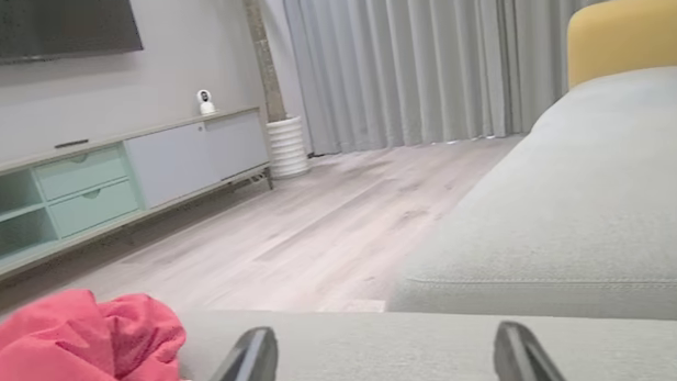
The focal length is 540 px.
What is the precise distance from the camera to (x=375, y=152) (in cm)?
415.7

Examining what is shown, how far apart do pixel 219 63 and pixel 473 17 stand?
1627mm

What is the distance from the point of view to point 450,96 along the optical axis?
3.843 metres

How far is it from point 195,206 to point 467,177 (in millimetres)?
1646

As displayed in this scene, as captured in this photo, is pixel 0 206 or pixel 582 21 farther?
pixel 582 21

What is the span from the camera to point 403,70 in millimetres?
3982

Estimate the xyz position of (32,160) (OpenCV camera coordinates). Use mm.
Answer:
(-1142, -101, 2156)

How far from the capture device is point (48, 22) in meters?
2.610

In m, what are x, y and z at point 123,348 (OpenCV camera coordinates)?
(-0.157, 0.114, 0.390)

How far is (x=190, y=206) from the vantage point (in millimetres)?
3396

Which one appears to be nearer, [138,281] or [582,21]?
[138,281]

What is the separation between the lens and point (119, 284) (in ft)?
6.810

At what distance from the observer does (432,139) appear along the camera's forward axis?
3978 millimetres

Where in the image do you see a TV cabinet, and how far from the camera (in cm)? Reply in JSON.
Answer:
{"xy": [38, 200], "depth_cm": 218.5}

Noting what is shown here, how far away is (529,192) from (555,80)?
118.46 inches

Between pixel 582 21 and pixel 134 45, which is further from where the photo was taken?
pixel 134 45

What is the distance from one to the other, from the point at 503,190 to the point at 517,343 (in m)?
0.797

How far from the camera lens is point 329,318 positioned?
1.633 feet
